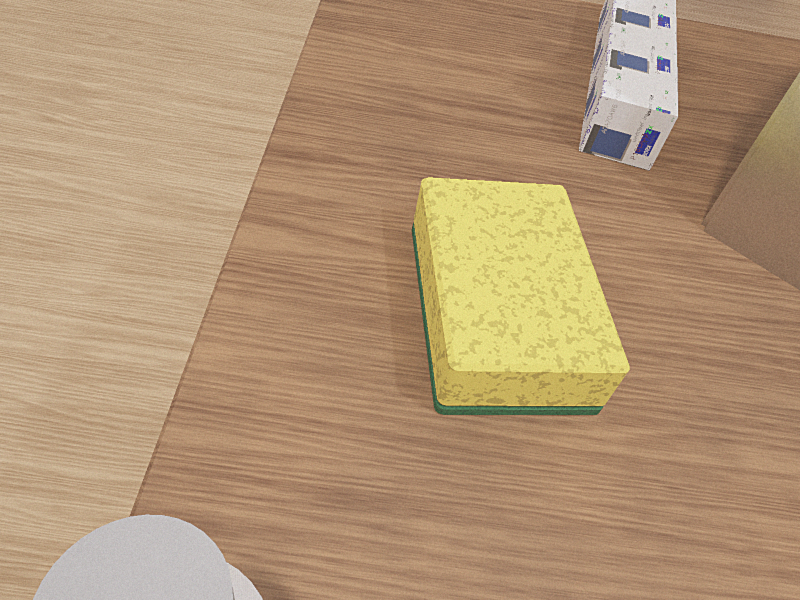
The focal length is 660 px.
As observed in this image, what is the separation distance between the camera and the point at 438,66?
434mm

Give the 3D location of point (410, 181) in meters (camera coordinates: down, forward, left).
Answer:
(-0.063, 0.353, -0.006)

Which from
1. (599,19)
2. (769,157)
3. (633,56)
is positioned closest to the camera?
(769,157)

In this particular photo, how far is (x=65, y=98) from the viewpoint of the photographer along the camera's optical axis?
1441 millimetres

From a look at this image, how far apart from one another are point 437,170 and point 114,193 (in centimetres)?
108.1

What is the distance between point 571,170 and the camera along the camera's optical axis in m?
0.380

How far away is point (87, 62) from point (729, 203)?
62.13 inches

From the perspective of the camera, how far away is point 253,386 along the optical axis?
25.9cm

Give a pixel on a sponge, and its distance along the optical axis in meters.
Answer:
(511, 302), 0.260 meters

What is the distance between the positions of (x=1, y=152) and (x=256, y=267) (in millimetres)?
1266

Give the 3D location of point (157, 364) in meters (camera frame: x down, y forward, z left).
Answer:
(0.101, 1.038, 0.381)

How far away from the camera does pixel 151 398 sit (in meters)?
0.999

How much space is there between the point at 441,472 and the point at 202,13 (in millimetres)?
1801

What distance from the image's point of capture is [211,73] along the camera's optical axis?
1578 millimetres

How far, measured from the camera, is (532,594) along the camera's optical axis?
0.221 m

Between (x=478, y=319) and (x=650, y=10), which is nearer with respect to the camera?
(x=478, y=319)

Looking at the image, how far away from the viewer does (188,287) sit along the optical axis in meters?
1.147

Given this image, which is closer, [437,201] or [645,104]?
[437,201]
